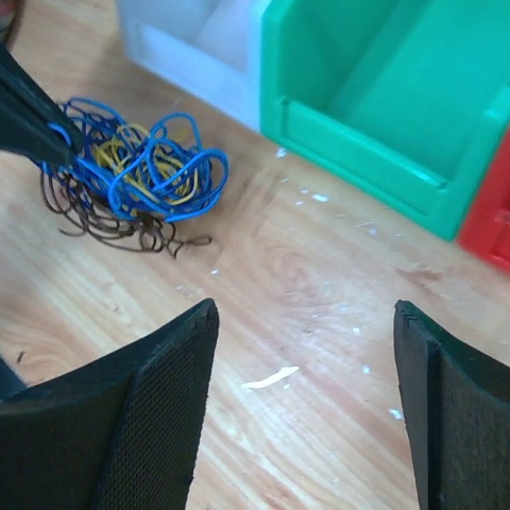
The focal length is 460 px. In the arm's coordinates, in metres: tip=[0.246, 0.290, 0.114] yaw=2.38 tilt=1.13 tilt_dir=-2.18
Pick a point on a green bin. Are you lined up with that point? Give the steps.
Green bin: at (400, 79)
Spot straight below the gripper: (371, 333)
Gap right in the image: about 0.022 m
Gap up in the image: about 0.145 m
Image right, in the arm's axes = (cos(yaw), sin(yaw)) = (cos(2.38), sin(2.38)) = (-0.724, 0.690)
Image up, in the arm's axes = (-sin(yaw), cos(yaw)) = (-0.690, -0.724)
Move = gap right * image right + gap up * image up = 0.022 * (-0.724, 0.690) + 0.145 * (-0.690, -0.724) = (-0.116, -0.090) m
Target = tip + move = (0.246, 0.290) + (-0.116, -0.090) = (0.130, 0.200) m
Distance to move = sqrt((-0.116)^2 + (-0.090)^2) = 0.147 m
Lined up (within 0.02 m)? 0.147 >= 0.02, so no
